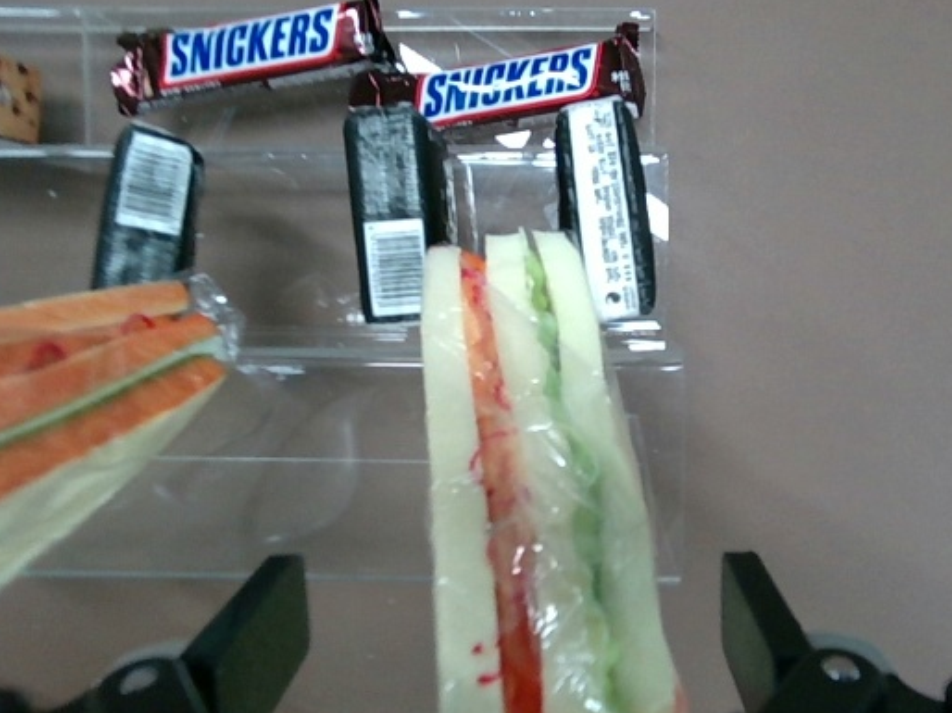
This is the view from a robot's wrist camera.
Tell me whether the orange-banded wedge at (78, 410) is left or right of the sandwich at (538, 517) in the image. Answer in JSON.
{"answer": "left"}

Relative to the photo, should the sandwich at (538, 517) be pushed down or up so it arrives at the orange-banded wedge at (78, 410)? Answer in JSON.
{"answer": "up"}

